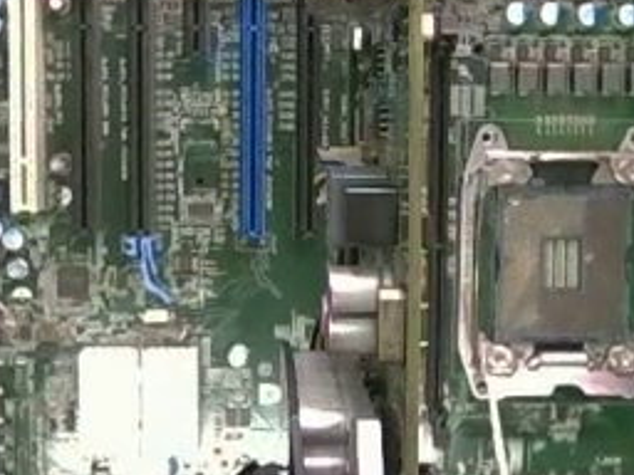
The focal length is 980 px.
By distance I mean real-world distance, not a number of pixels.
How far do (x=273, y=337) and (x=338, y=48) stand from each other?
0.11 m

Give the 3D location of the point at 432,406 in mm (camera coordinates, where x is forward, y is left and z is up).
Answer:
(369, -43, -63)

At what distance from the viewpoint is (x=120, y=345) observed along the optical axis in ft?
1.19

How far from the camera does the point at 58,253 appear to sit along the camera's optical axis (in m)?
0.36

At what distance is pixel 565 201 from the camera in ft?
1.19

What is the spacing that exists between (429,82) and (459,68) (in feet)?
0.04

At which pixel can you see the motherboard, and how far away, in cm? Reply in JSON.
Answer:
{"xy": [142, 228], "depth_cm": 35.6}

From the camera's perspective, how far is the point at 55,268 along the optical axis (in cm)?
36.0

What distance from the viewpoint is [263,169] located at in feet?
1.17

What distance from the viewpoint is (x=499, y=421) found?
0.35 metres

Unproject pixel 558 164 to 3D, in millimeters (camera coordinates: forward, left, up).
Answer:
(364, -89, 27)

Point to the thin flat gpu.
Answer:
(367, 347)

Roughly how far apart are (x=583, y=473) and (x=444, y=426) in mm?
58

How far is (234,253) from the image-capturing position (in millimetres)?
362

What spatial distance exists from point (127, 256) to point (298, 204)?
6.6cm

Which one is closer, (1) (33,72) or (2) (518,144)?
(1) (33,72)

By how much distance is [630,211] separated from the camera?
0.37 m

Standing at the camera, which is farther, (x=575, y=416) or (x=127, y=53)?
(x=575, y=416)

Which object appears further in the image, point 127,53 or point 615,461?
point 615,461
